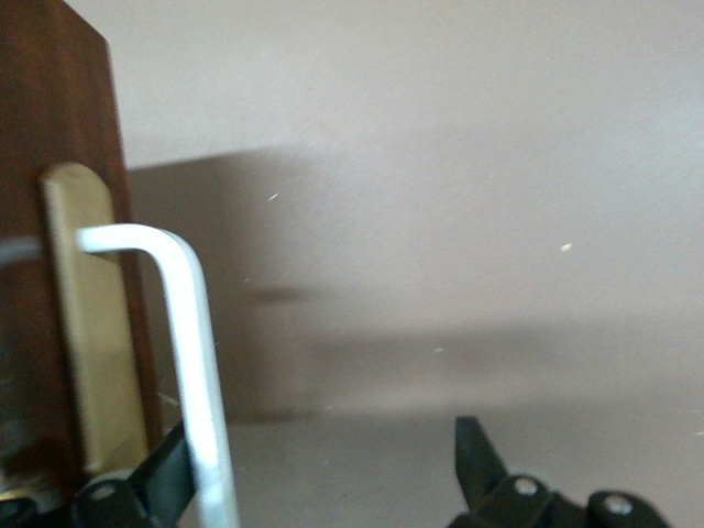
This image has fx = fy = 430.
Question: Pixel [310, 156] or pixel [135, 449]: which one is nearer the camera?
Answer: pixel [135, 449]

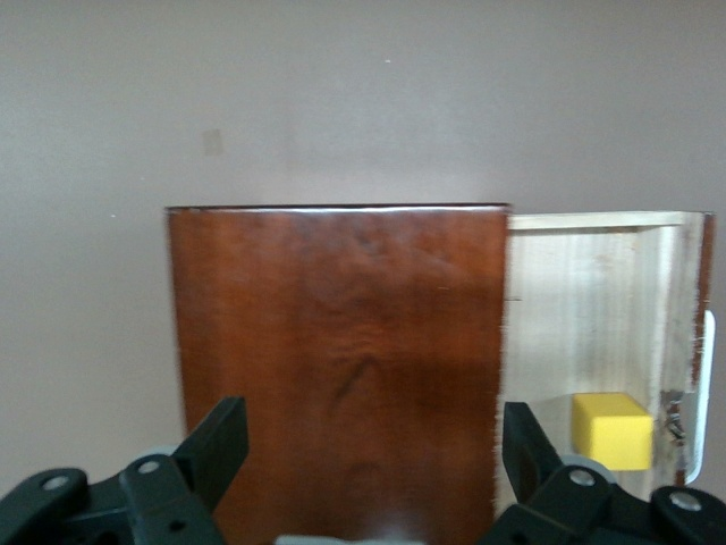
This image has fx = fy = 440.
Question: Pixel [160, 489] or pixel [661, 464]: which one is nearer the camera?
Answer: pixel [160, 489]

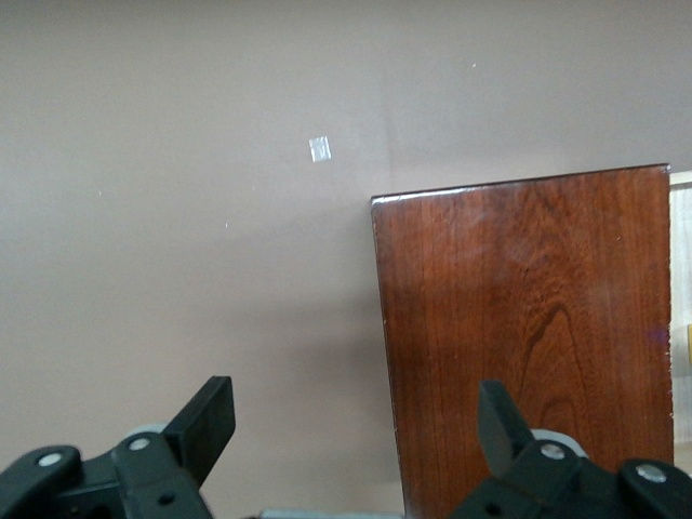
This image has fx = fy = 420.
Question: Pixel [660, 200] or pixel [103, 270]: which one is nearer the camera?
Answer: pixel [660, 200]

